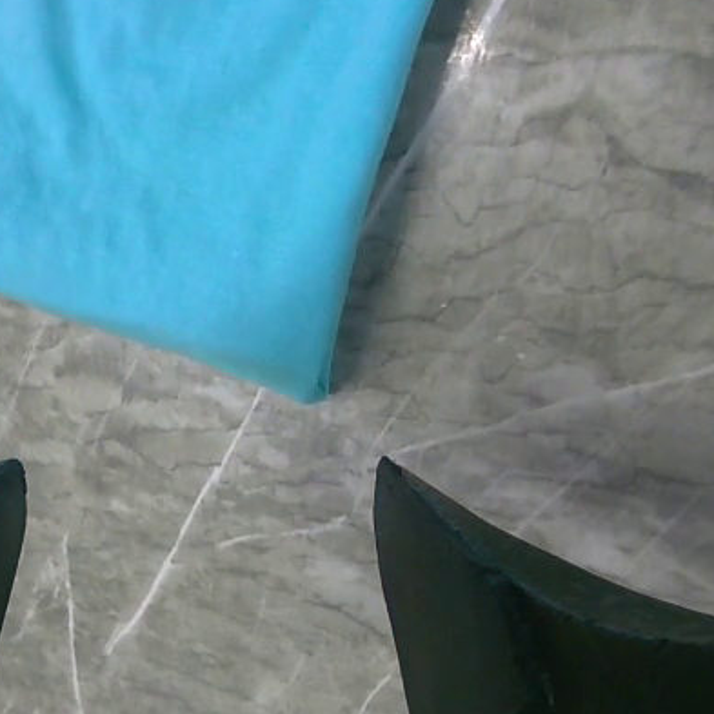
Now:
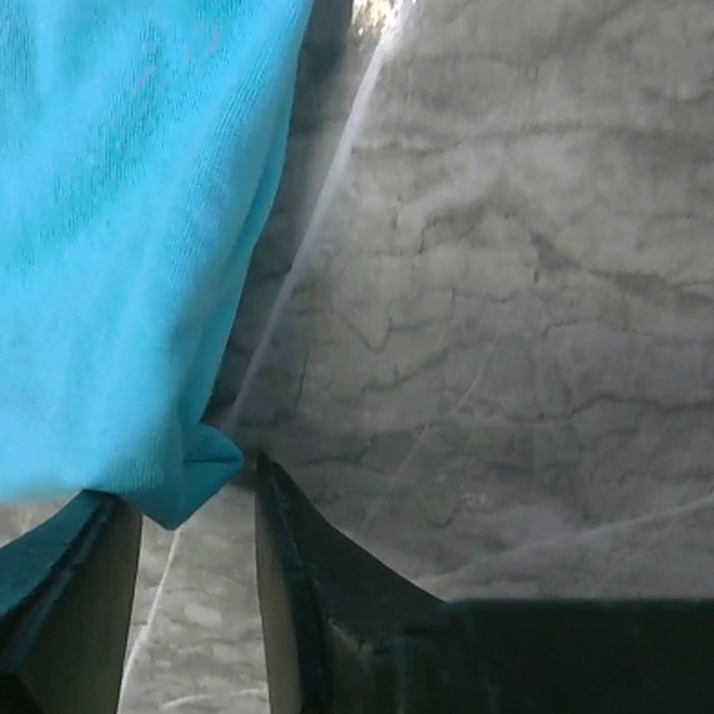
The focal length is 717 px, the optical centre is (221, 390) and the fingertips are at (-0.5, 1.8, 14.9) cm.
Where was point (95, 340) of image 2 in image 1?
[269, 200]
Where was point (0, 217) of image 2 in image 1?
[174, 87]
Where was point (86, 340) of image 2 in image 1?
[259, 200]
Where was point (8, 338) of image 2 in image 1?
[172, 191]
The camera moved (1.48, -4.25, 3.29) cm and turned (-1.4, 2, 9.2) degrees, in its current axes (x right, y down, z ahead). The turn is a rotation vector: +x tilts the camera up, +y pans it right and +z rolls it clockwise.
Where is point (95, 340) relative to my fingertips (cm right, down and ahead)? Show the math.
In image 1: (269, 200)
Lens distortion: small
Corrected for the turn = (269, 200) rotated by (1.4, -2, -9.2) degrees = (212, 178)
Shift in y = 178 - 340 = -162 px
Pixels from centre = 178 - 390 = -212 px
Depth = (focal length × move down - pixels from centre × move ahead) / shift = (717 × (-4.25) - (-212) × 3.29) / (-162) = (-3047.25 - (-697.48)) / (-162) = -2349.77 / (-162) = 14.5 cm
Right of the camera = (x - centre x) × depth / focal length = (95 - 221) × 14.5 / 717 = -2.5 cm
Down from the camera = (y - centre y) × depth / focal length = (340 - 390) × 14.5 / 717 = -1.0 cm
Offset = (right, down, depth) - fingertips = (-2.5, -1.0, 14.5) - (-0.5, 1.8, 14.9) = (-2.0, -2.8, -0.4) cm
Would closing now pinch that exact spot? no
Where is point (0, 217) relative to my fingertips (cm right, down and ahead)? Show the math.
In image 1: (174, 87)
Lens distortion: small
Corrected for the turn = (174, 87) rotated by (1.4, -2, -9.2) degrees = (98, 79)
Shift in y = 79 - 217 = -138 px
Pixels from centre = 79 - 390 = -311 px
Depth = (focal length × move down - pixels from centre × move ahead) / shift = (717 × (-4.25) - (-311) × 3.29) / (-138) = (-3047.25 - (-1023.19)) / (-138) = -2024.06 / (-138) = 14.7 cm
Right of the camera = (x - centre x) × depth / focal length = (0 - 221) × 14.7 / 717 = -4.5 cm
Down from the camera = (y - centre y) × depth / focal length = (217 - 390) × 14.7 / 717 = -3.5 cm
Offset = (right, down, depth) - fingertips = (-4.5, -3.5, 14.7) - (-0.5, 1.8, 14.9) = (-4.0, -5.3, -0.2) cm
Would closing now pinch that exact spot? no
